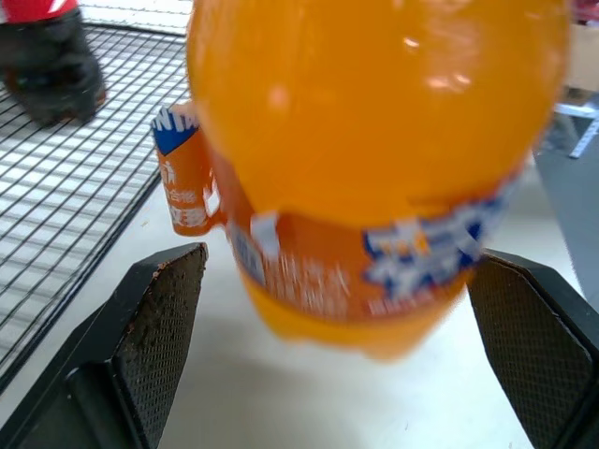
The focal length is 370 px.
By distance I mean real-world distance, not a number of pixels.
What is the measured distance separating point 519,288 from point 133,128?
0.25m

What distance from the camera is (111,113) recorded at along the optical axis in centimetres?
26.4

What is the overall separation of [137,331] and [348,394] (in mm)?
93

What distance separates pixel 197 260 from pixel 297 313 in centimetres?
3.0

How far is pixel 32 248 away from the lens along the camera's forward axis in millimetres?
181

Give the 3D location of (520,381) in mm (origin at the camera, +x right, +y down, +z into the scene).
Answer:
(45, 31, 74)

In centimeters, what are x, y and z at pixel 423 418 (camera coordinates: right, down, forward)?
(4.3, 6.6, 12.5)

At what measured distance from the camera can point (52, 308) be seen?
15.9 cm

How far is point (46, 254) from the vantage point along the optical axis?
0.18m

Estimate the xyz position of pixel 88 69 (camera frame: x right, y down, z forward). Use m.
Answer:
(-0.138, -0.103, 0.239)

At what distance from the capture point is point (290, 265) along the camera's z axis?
0.255ft

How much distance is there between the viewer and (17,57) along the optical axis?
0.684 ft

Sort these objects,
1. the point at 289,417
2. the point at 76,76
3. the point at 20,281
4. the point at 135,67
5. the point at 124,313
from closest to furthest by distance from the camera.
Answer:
1. the point at 124,313
2. the point at 289,417
3. the point at 20,281
4. the point at 76,76
5. the point at 135,67

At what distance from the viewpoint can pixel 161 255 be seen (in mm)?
84

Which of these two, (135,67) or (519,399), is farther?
(135,67)

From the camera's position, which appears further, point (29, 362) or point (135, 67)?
point (135, 67)

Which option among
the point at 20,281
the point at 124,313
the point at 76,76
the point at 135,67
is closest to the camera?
the point at 124,313

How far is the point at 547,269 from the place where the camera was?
7.5 centimetres

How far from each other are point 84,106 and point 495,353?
0.889 ft

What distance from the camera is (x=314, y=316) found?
8.5 centimetres

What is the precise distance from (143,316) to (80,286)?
4.91 inches

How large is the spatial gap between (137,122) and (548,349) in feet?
0.88

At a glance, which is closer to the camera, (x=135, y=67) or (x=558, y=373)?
(x=558, y=373)
